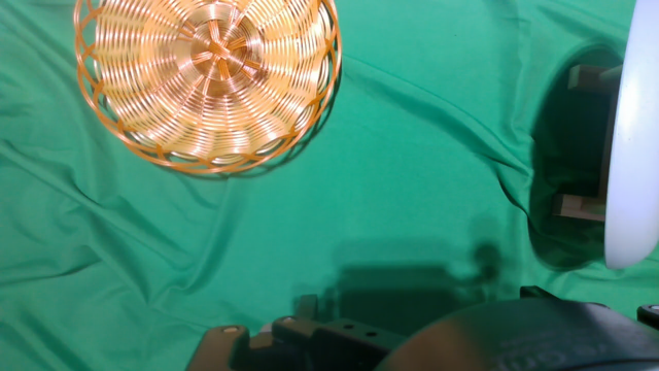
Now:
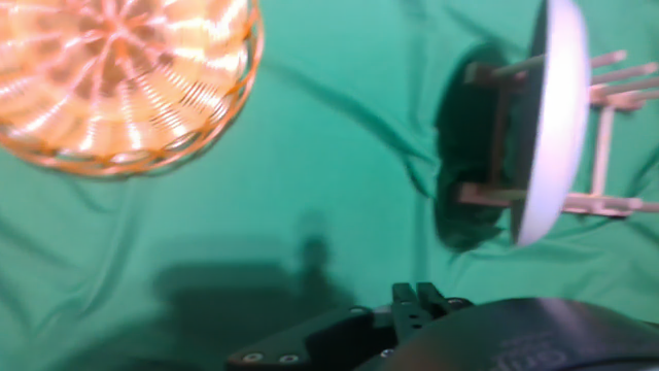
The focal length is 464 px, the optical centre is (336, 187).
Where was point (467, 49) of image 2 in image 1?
[572, 52]
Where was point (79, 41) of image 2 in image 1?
[191, 63]
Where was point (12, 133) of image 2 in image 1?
[136, 139]
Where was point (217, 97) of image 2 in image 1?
[301, 107]
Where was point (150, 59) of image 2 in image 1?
[248, 75]
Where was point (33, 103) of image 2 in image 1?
[155, 115]
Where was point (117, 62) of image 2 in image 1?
[221, 79]
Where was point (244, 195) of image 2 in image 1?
[326, 198]
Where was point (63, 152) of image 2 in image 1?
[174, 155]
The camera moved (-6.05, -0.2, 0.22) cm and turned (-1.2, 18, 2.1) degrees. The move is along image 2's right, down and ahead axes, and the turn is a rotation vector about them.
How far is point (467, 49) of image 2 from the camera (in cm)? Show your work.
Same point in image 1: (572, 52)
Lens distortion: small
Corrected for the turn = (572, 52) rotated by (1.2, -18, -2.1) degrees = (405, 50)
Shift in x = 405 - 467 = -62 px
Pixels from centre = 405 - 336 = 69 px
Depth = (focal length * move right - pixels from centre * move ahead) / shift = (464 * (-6.05) - 69 * 0.22) / (-62) = (-2807.2 - 15.18) / (-62) = -2822.38 / (-62) = 45.5 cm
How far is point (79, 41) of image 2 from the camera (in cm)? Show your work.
Same point in image 1: (191, 63)
Lens distortion: small
Corrected for the turn = (191, 63) rotated by (1.2, -18, -2.1) degrees = (-1, 39)
Shift in x = -1 - 79 = -80 px
Pixels from centre = -1 - 336 = -337 px
Depth = (focal length * move right - pixels from centre * move ahead) / shift = (464 * (-6.05) - (-337) * 0.22) / (-80) = (-2807.2 - (-74.14)) / (-80) = -2733.06 / (-80) = 34.2 cm
